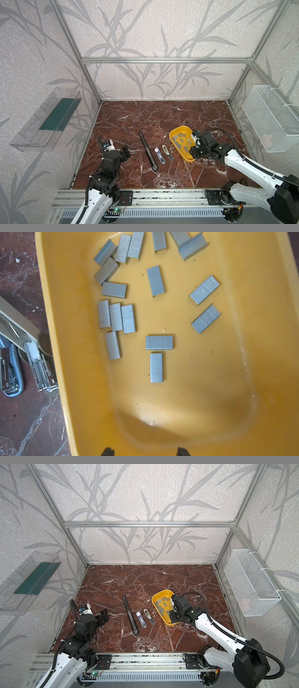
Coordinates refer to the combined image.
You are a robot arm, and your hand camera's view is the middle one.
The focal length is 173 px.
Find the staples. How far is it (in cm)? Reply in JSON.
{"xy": [155, 279], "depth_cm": 17.5}
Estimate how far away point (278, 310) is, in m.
0.117
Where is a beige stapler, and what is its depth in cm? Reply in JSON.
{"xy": [5, 309], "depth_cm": 15.7}
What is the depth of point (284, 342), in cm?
11.8
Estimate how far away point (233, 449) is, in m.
0.147
